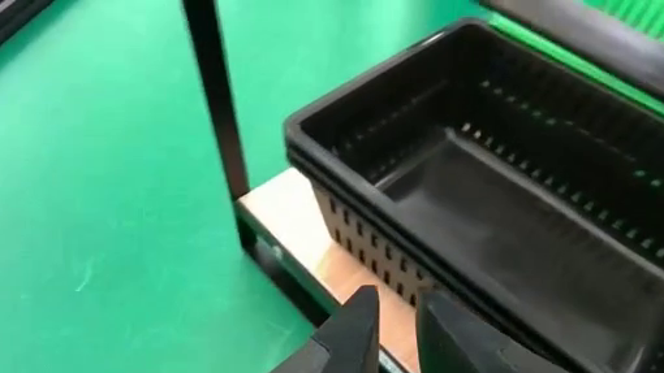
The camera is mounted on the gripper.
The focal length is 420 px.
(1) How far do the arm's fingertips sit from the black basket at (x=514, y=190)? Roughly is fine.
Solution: 10 cm
